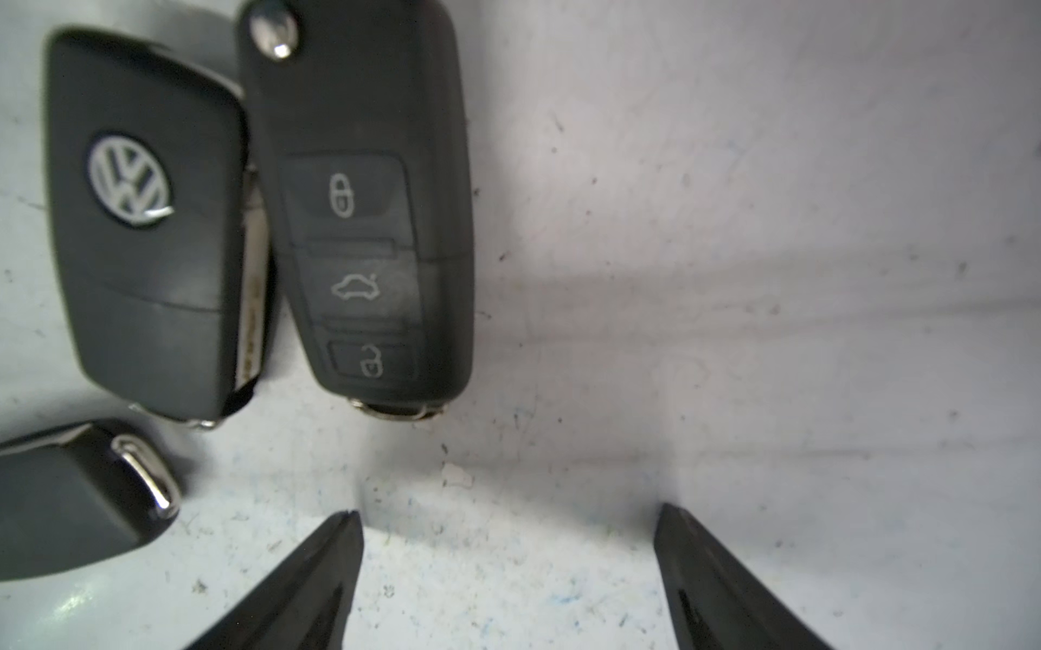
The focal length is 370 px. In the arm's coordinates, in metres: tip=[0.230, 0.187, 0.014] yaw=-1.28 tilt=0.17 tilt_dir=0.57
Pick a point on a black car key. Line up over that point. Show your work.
Black car key: pixel (160, 249)
Spot straight below the gripper: (513, 525)
Offset right in the picture ≈ -0.060 m
Offset up in the picture ≈ 0.069 m
Picture right, in the arm's axes = (cos(yaw), sin(yaw)) = (cos(-1.28), sin(-1.28)) = (0.287, -0.958)
Picture up, in the arm's axes = (-sin(yaw), cos(yaw)) = (0.958, 0.287)
Move = offset right × picture right + offset up × picture up = -0.060 × (0.287, -0.958) + 0.069 × (0.958, 0.287) = (0.049, 0.077) m
New position = tip + move = (0.230, 0.187) + (0.049, 0.077) = (0.279, 0.264) m
Distance to move = √(0.049² + 0.077²) = 0.091 m
Already lined up (within 0.02 m)? 0.091 ≥ 0.02, so no
